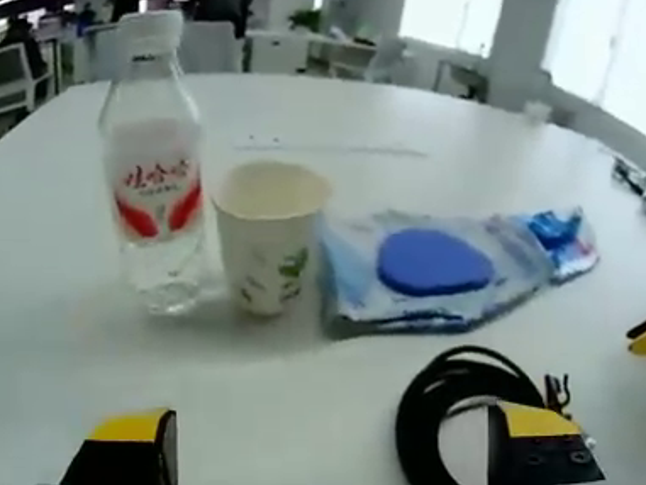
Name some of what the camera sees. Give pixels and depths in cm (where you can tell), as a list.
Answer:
- blue tissue pack [558,234]: 33.8 cm
- blue disc [417,265]: 27.6 cm
- coiled black cable [448,424]
- clear water bottle [151,185]
- paper cup [270,236]: 18.2 cm

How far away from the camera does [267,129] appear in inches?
20.68

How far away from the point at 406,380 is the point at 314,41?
3299 mm

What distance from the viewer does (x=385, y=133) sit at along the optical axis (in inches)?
23.61

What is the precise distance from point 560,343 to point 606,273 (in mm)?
193

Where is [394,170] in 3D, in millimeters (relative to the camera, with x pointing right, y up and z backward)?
(94, 95, -462)

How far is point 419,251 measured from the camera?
0.954 feet

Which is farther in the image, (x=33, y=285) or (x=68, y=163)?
(x=68, y=163)

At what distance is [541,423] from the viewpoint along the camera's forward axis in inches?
3.31

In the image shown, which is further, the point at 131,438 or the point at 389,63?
the point at 389,63

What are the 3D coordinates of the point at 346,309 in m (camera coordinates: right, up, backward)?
(0.015, -0.042, -0.222)

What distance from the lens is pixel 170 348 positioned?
0.195 m

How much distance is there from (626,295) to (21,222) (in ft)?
2.199

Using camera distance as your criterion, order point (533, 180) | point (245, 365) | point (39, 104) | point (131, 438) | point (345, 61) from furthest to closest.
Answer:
point (345, 61), point (39, 104), point (533, 180), point (245, 365), point (131, 438)

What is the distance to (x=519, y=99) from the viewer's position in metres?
1.253

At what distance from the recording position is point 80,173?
35.6cm

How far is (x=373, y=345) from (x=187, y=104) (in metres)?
0.178

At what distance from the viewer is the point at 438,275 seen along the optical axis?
270 millimetres
